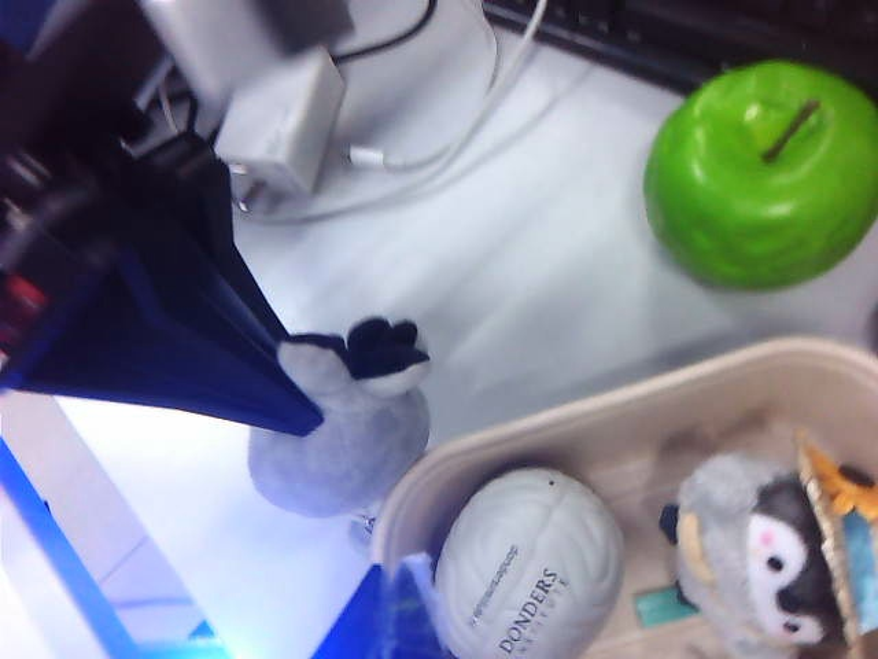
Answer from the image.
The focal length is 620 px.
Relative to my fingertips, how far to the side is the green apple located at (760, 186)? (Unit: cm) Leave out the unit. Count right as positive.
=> +11
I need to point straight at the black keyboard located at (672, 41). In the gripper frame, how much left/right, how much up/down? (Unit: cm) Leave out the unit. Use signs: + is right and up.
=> (+10, +4)
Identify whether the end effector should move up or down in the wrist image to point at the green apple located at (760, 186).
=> up
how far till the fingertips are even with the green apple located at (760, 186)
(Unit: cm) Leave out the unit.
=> 14
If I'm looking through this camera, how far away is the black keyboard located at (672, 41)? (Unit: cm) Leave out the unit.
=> 28
